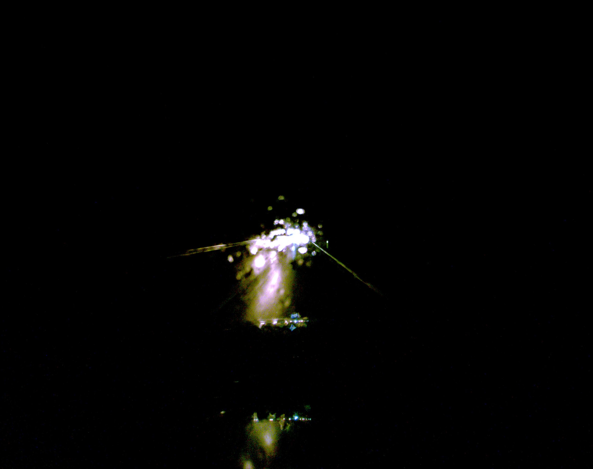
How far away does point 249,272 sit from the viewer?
28.3 feet

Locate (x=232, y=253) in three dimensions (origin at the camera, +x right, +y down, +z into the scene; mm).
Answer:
(-6104, 1755, 19756)

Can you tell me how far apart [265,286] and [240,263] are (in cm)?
525

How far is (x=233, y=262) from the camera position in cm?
1189

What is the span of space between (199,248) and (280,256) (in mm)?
4929

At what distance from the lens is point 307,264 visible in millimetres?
11064

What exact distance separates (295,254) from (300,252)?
3.03 m

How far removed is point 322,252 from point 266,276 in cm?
1071

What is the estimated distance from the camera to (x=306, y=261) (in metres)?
12.4

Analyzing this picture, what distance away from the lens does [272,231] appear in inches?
877

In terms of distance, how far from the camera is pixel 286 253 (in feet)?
55.0

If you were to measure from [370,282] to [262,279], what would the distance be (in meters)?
3.42

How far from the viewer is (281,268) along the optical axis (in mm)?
9786

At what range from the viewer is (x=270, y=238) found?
22.3 meters

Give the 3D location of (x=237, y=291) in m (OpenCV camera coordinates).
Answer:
(-1.69, 1.53, 5.93)

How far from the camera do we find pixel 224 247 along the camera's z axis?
1751cm

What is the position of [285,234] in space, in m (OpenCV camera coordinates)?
(-3.48, 0.29, 49.92)
